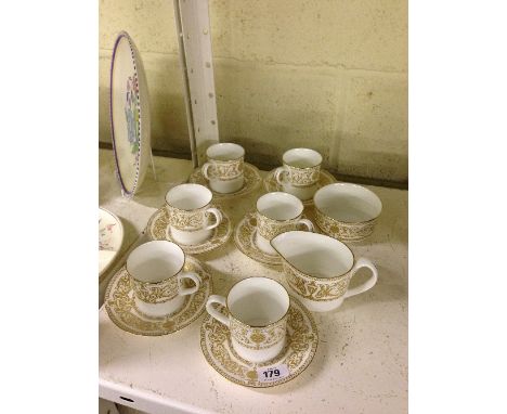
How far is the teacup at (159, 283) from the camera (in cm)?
66.5
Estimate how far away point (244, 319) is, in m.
0.61
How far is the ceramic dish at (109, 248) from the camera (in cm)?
82.0
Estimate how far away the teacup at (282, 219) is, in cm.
77.8
